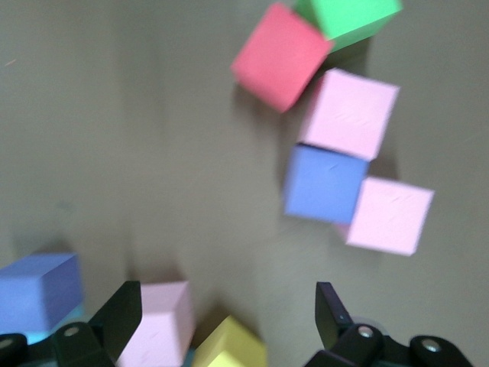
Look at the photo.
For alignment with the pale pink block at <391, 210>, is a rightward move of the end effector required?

yes

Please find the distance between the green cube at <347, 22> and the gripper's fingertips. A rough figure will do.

About 23 cm.

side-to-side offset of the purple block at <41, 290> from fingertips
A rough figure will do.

19 cm to the left to line up with the purple block at <41, 290>.

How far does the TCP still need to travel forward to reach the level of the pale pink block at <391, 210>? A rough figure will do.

About 10 cm along the axis.

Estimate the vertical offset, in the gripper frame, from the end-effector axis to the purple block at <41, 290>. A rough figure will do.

The up/down move of the end effector in its own frame that lines it up with the purple block at <41, 290> is 5 cm down.

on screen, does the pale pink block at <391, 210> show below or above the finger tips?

The pale pink block at <391, 210> appears above the finger tips in the photo.

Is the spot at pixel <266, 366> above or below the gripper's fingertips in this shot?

In the shot, the spot at pixel <266, 366> is below the gripper's fingertips.

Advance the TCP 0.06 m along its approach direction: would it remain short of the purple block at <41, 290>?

yes

